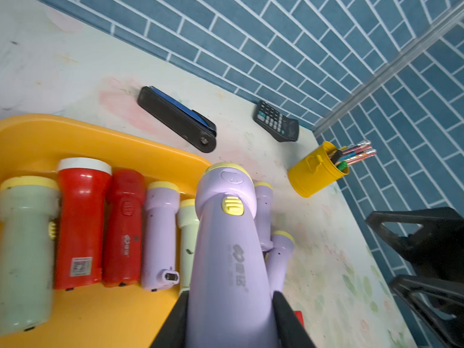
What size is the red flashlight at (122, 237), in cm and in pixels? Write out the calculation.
Physical size ~ 11.9 cm
Edges: (120, 285), (127, 170)
Size in pixels = sqrt((127 - 120)**2 + (285 - 170)**2) = 115 px
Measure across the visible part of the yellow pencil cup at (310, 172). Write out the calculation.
Physical size ~ 11.2 cm
Edges: (291, 185), (331, 160)
Size in pixels = sqrt((331 - 291)**2 + (185 - 160)**2) = 47 px
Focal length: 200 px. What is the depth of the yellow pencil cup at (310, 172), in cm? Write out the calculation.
Depth = focal length * physical size / size in pixels = 200 * 11.2 / 47 = 47.7 cm
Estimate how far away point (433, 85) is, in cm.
59.0
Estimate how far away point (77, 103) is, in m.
0.301
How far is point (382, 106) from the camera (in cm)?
68.8
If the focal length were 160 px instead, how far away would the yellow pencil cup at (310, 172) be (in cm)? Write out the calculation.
Depth = focal length * physical size / size in pixels = 160 * 11.2 / 47 = 38.1 cm
